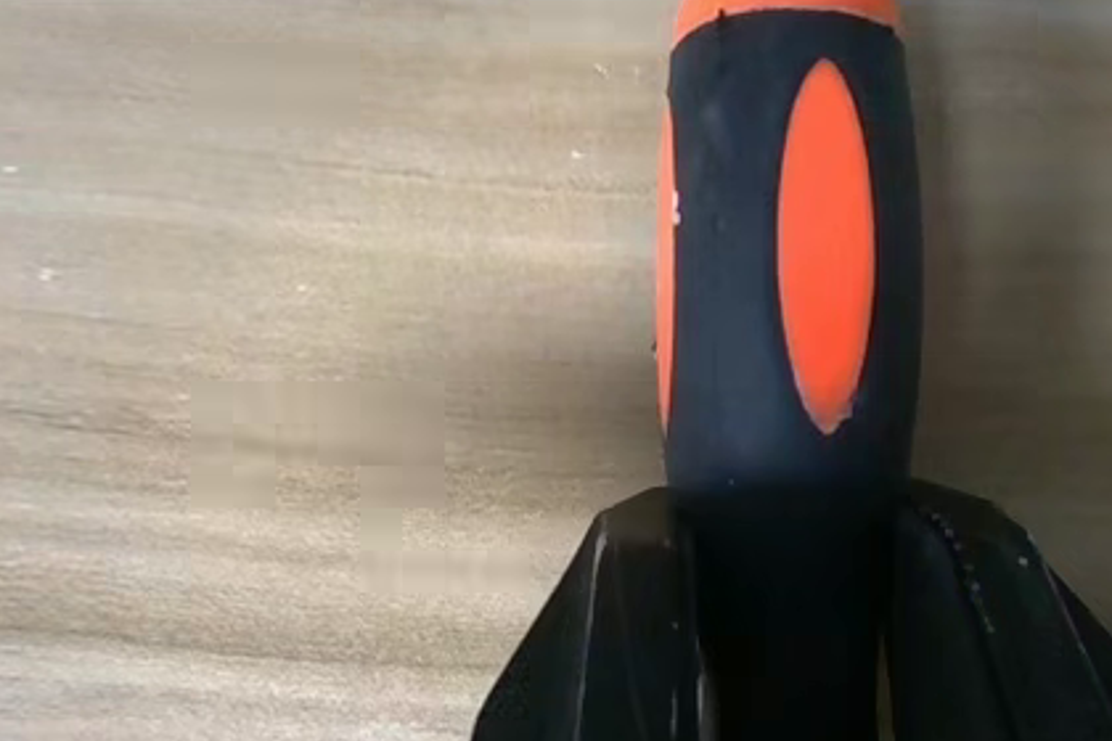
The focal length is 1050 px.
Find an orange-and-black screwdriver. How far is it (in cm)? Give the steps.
Pixel: (785, 292)
Endpoints: (668, 484), (901, 484)
Apparent span = 901 − 668 = 233 px
True span ≈ 2.0 cm
Distance = focal length × true span / apparent span = 1050 × 2.0 / 233 = 9.0 cm
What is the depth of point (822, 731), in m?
0.089
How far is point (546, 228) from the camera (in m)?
0.121
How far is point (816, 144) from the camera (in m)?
0.088
